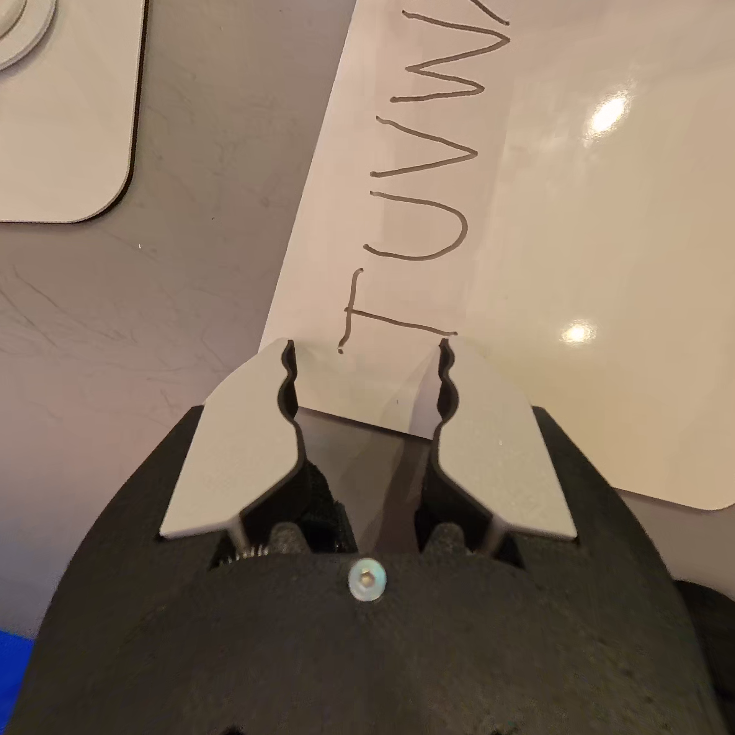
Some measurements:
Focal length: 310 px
**Estimate depth: point 485,92.
A. 23.6 inches
B. 46.6 inches
C. 12.0 inches
D. 6.1 inches**
D. 6.1 inches

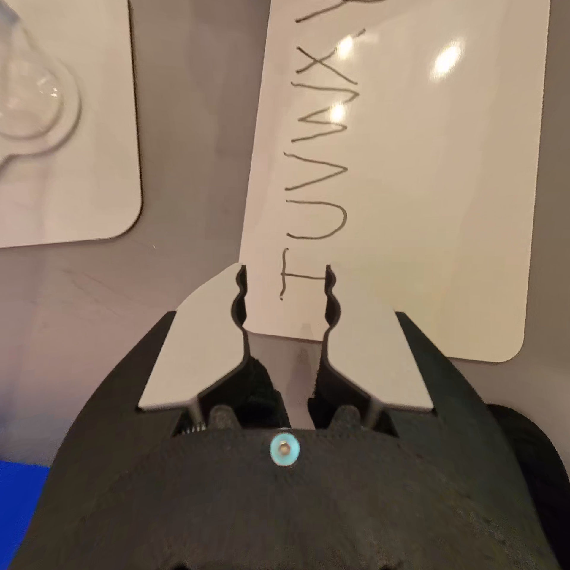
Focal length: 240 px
**Estimate depth: point 388,285.
A. 7.5 inches
B. 4.8 inches**
A. 7.5 inches

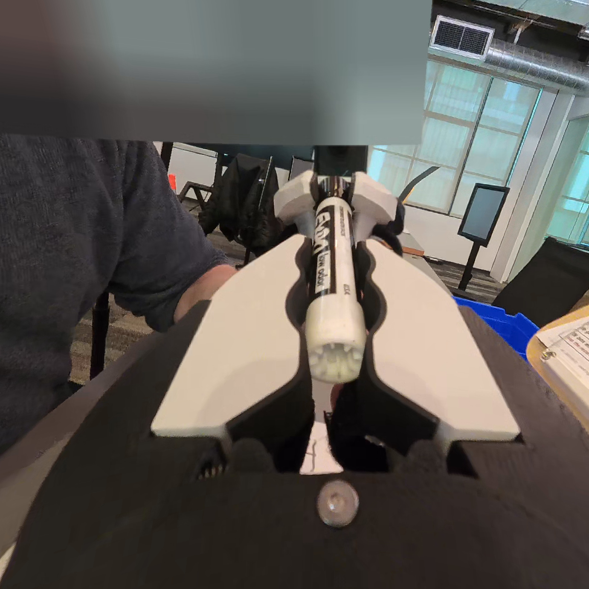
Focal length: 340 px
**Estimate depth: point 540,289.
A. 48.2 inches
B. 78.6 inches**
A. 48.2 inches

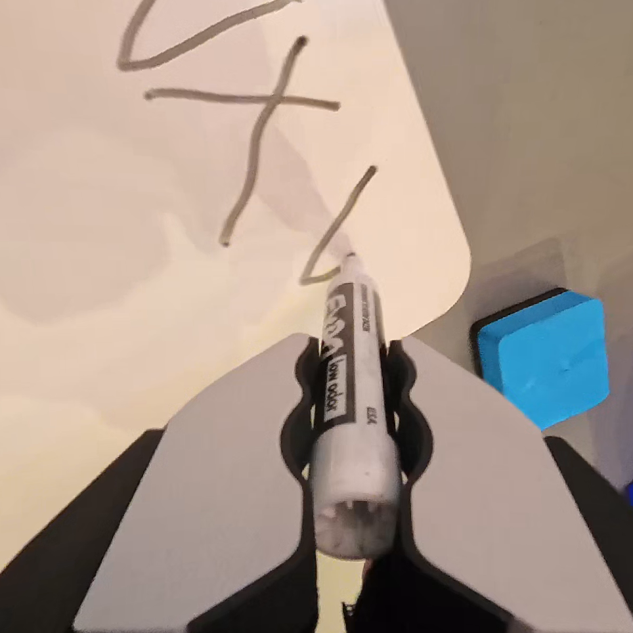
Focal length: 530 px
**Estimate depth: point 29,101.
A. 6.2 inches
B. 48.0 inches
C. 24.3 inches
D. 12.3 inches**
A. 6.2 inches

